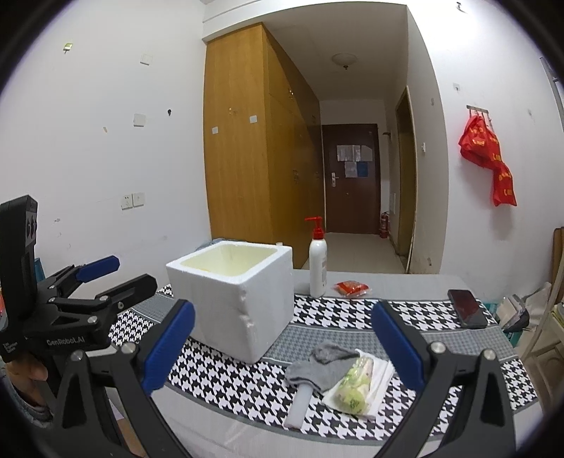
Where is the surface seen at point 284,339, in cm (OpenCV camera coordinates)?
(0.4, 19.1, 38.5)

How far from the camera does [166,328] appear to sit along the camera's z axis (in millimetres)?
80

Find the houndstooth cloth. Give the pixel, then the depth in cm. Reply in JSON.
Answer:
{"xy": [226, 384], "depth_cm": 27.6}

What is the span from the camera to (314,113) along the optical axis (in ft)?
10.048

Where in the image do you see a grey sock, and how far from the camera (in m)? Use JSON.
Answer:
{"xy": [321, 365], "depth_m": 0.303}

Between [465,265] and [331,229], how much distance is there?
3013 mm

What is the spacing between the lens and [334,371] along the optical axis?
0.928 feet

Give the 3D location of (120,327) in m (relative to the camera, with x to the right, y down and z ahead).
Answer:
(-0.400, 0.216, 0.388)

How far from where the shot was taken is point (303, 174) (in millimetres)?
2473

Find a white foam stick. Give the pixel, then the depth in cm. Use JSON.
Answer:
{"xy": [300, 402], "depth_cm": 23.4}

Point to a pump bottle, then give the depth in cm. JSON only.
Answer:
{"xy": [317, 262], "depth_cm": 50.1}

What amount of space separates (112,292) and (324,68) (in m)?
3.154

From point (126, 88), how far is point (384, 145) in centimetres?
380.0

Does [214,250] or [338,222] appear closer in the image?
[214,250]

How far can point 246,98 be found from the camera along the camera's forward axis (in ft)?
4.640

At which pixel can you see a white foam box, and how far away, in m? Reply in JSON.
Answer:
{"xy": [231, 298], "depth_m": 0.287}

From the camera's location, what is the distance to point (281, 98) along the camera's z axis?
168.6cm

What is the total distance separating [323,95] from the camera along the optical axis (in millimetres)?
3156

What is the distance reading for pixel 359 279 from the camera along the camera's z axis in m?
0.597

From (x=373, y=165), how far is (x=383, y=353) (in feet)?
12.442

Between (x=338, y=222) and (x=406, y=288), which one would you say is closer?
(x=406, y=288)

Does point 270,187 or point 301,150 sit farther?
point 301,150
